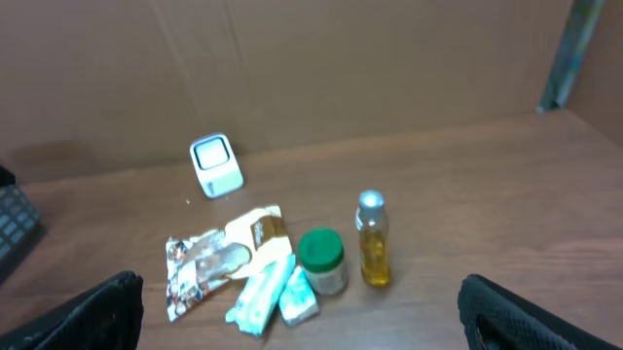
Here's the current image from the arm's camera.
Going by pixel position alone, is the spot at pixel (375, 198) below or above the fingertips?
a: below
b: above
b: above

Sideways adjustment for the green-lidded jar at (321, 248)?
Right 0.017 m

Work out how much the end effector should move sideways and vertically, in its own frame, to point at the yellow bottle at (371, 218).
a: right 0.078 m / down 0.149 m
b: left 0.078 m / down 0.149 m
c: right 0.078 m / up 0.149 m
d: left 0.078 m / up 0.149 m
a: right 0.078 m / down 0.149 m

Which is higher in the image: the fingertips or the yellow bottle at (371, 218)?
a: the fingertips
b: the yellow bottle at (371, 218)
b: the yellow bottle at (371, 218)

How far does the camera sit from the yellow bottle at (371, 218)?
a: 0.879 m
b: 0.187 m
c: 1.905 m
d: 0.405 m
d: 0.405 m

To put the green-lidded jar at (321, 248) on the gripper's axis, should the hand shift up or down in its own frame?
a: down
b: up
a: down

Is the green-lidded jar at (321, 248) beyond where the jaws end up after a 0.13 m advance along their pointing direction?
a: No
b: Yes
b: Yes

